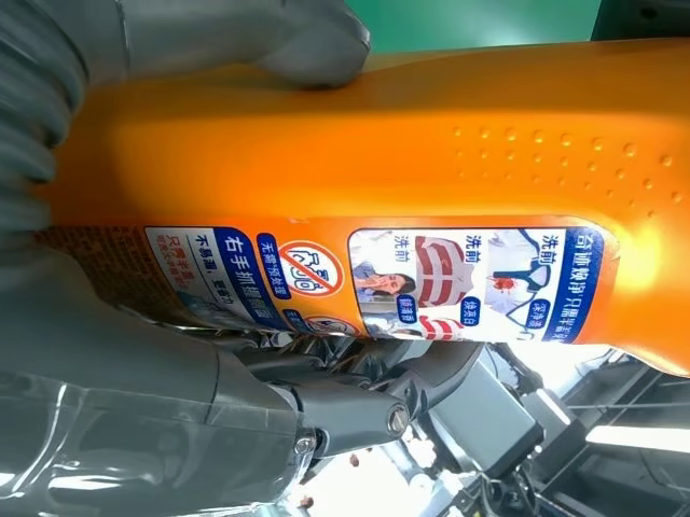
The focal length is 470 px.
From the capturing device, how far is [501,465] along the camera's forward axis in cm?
137.8

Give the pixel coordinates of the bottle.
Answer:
(474, 194)

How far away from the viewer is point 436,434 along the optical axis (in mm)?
1591

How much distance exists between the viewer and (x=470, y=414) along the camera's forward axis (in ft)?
4.695

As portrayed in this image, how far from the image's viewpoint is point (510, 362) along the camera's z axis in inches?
66.20
